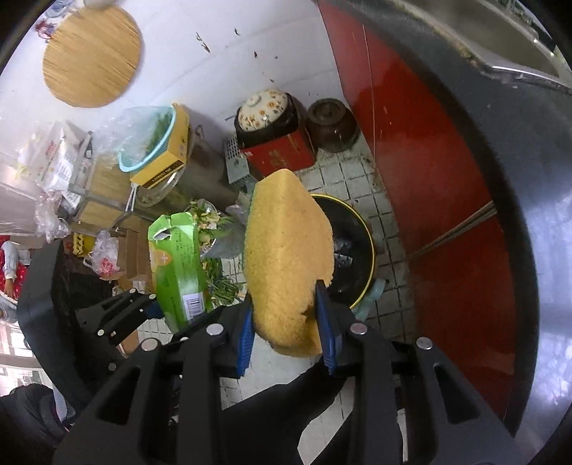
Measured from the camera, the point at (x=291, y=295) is 9.9 cm away.
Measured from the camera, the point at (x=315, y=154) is 96.4 cm away.
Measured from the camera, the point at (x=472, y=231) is 20.0 cm away.
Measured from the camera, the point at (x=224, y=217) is 78.9 cm away.
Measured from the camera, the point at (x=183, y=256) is 14.5 cm away.
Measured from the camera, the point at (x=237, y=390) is 89.0 cm away.
